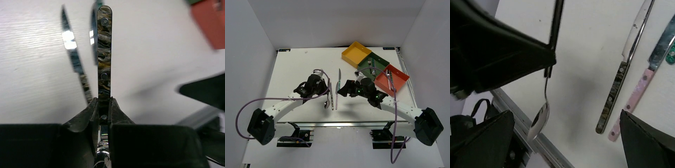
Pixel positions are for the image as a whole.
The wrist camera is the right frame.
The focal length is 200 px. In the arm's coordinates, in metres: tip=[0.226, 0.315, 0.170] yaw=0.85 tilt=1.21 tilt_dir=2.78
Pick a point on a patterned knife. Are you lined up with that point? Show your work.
Patterned knife: at (626, 66)
Where the gripper would land, going straight down: (649, 121)
Offset right in the picture ≈ -0.027 m
Offset up in the picture ≈ 0.079 m
Picture right, in the arm's axes = (cos(yaw), sin(yaw)) = (cos(0.85), sin(0.85)) = (0.660, 0.751)
Picture up, in the arm's axes = (-sin(yaw), cos(yaw)) = (-0.751, 0.660)
Move = offset right × picture right + offset up × picture up = -0.027 × (0.660, 0.751) + 0.079 × (-0.751, 0.660) = (-0.077, 0.032) m
New position = tip + move = (0.226, 0.315) + (-0.077, 0.032) = (0.149, 0.347) m
Length of the move = √((-0.077)² + 0.032²) = 0.083 m
Lined up (within 0.02 m)? 0.083 ≥ 0.02, so no
